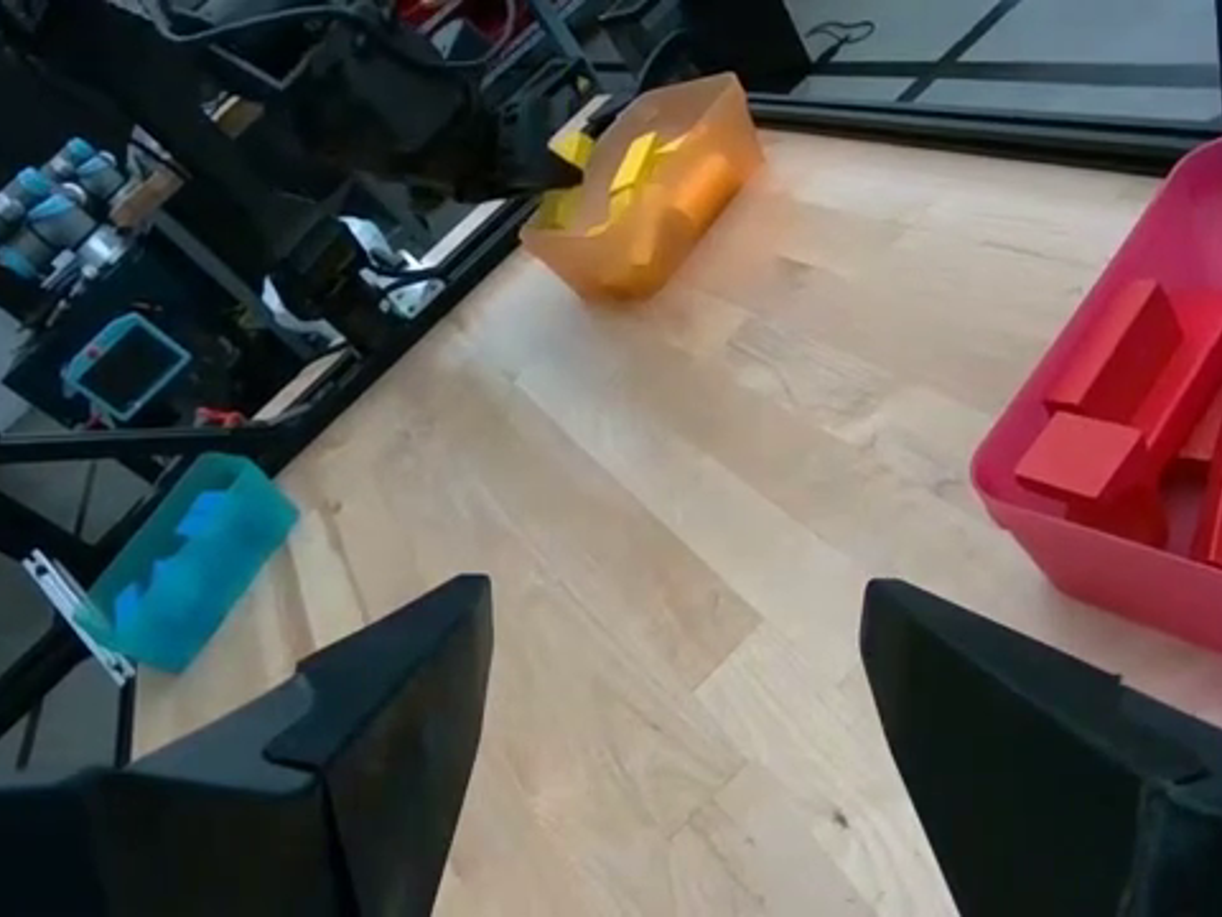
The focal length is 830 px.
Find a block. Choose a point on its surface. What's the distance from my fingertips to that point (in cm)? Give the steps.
Where the fingertips would meet: at (689, 602), depth ~ 10.9 cm
Block: at (1134, 334), depth ~ 29.5 cm
Ahead = object depth - fingertip depth = 29.5 - 10.9 = 18.6 cm
Right of the fingertips ~ 17.9 cm
Down from the fingertips ~ -6.5 cm
Distance = sqrt(ahead**2 + right**2 + down**2) = sqrt(18.6**2 + 17.9**2 + (-6.5)**2) = 26.6 cm
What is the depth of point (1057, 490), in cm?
26.9
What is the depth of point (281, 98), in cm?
49.1
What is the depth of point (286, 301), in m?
0.772
